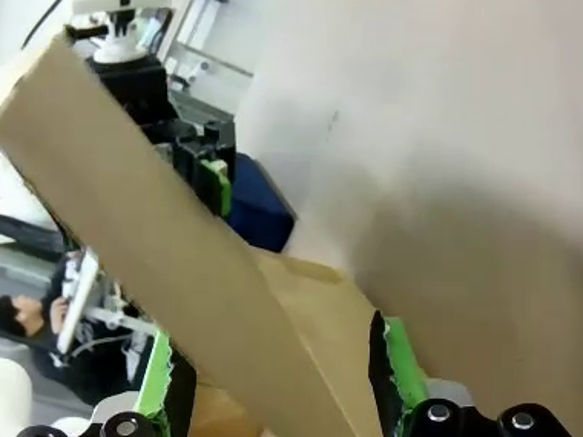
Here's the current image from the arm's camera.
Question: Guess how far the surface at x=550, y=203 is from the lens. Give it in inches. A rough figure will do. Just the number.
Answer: 11

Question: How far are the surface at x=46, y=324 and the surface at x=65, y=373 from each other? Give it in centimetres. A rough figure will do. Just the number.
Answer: 27

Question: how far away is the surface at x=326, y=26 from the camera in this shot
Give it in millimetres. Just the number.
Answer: 619

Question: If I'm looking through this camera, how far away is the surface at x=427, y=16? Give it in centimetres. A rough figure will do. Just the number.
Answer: 43

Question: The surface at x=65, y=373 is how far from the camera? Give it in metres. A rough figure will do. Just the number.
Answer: 2.54

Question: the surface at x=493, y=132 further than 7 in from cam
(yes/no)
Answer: Yes

